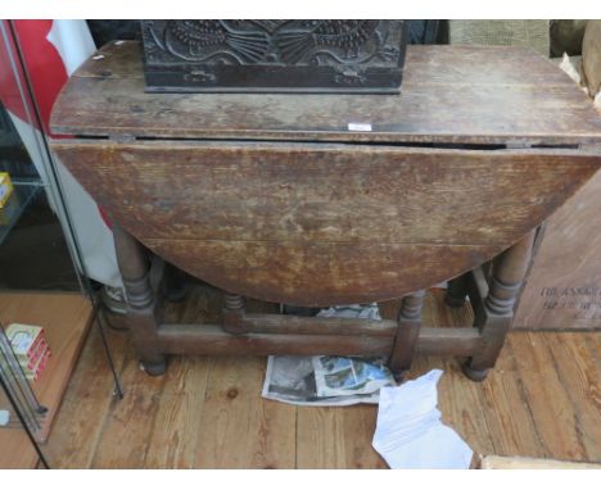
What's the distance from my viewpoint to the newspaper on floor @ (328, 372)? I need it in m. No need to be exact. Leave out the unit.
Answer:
2.3
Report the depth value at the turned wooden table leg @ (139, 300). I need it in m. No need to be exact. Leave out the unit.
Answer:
2.1
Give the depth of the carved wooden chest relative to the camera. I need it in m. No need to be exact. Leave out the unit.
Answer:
1.9
